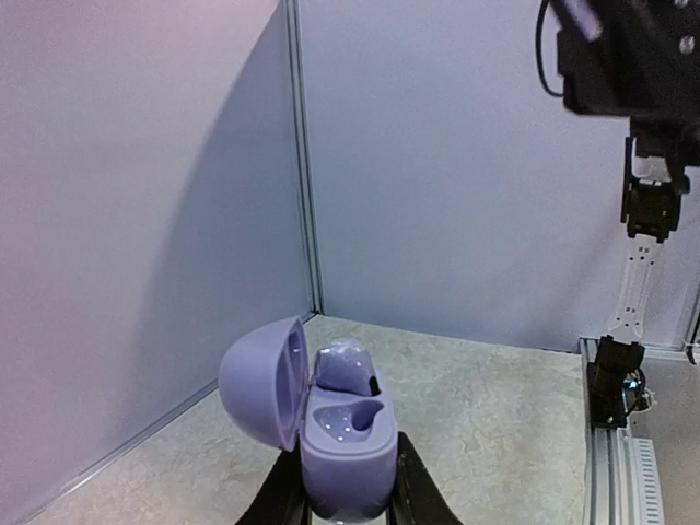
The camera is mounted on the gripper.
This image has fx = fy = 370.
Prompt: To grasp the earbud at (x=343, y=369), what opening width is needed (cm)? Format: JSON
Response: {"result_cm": 1.5}

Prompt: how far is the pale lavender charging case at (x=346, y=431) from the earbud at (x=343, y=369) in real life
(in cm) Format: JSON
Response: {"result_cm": 1.8}

